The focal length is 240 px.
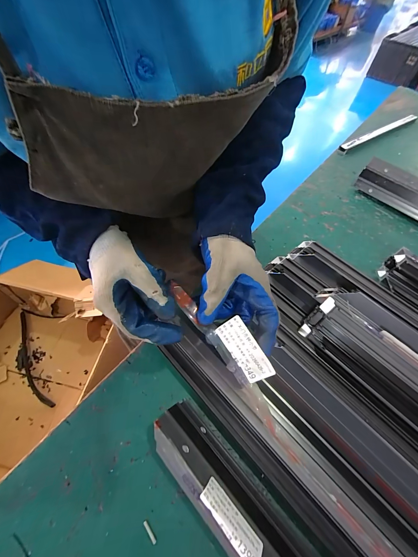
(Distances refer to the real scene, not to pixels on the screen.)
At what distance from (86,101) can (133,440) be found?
35.7cm

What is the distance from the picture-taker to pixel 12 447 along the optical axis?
2.825 feet

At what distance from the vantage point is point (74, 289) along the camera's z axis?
112.4 cm

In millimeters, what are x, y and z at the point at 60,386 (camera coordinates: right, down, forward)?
(-645, 469, 1040)

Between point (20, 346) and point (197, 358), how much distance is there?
118.3 centimetres

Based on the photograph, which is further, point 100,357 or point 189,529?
point 100,357

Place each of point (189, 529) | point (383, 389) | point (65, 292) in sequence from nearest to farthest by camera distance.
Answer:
point (189, 529) → point (383, 389) → point (65, 292)

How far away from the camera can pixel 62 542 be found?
258 millimetres

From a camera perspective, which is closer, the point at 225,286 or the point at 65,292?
the point at 225,286

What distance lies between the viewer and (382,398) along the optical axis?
31.0cm

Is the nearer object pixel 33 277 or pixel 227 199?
pixel 227 199

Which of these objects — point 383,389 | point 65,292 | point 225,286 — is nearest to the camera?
point 225,286

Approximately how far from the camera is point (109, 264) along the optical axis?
241mm

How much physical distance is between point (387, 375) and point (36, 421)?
1.193 m

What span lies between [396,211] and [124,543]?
76.8cm

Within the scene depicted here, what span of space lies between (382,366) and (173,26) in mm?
408

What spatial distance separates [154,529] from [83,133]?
0.395m

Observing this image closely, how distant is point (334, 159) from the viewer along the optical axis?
0.713 meters

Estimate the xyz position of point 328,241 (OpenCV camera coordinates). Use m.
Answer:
(0.259, -0.081, 0.522)

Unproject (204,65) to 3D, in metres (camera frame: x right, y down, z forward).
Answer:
(-0.003, -0.152, 0.171)

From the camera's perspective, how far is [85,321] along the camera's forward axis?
1.185 meters

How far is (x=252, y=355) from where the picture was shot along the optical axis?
0.244 metres

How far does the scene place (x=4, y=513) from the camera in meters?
0.267
